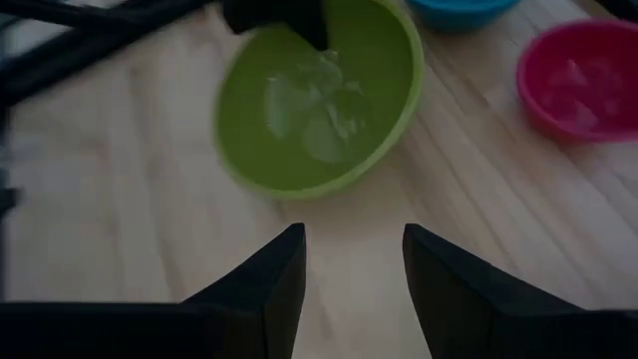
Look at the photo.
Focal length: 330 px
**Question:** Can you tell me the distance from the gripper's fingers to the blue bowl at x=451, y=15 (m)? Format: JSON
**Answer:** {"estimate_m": 0.280}

